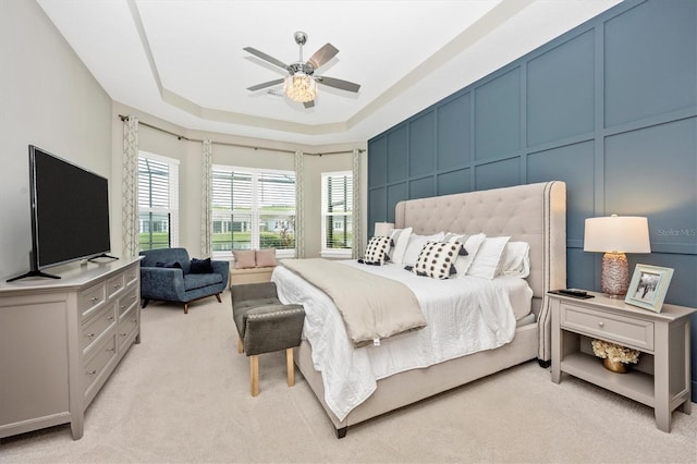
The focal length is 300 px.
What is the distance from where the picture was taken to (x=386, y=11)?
2.87 m

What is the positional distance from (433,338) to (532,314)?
135cm

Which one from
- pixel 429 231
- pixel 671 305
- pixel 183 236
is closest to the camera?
pixel 671 305

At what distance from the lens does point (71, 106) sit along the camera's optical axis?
3113 mm

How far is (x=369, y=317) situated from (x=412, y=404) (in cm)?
78

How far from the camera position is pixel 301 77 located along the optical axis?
290 centimetres

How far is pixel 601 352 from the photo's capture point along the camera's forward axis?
91.0 inches

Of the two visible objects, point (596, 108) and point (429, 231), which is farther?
point (429, 231)

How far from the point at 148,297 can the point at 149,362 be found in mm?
1938

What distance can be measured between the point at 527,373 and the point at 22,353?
3.54m

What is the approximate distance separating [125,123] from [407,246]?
453cm

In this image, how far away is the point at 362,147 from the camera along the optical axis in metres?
6.32

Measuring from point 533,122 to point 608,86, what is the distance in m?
0.66

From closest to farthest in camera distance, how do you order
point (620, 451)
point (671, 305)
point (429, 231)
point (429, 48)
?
point (620, 451)
point (671, 305)
point (429, 48)
point (429, 231)

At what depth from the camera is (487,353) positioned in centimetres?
240

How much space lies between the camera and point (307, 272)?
286 cm

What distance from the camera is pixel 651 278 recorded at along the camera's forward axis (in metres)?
2.06

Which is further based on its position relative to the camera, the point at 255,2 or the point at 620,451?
the point at 255,2

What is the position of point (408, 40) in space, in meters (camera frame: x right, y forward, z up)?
(0.67, 3.31, 2.11)

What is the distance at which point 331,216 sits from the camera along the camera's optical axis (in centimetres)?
673

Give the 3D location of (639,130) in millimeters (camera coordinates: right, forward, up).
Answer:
(2314, 2385, 809)

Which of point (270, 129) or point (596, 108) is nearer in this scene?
point (596, 108)

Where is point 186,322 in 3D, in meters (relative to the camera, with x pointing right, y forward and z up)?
(-2.12, 3.93, -1.19)
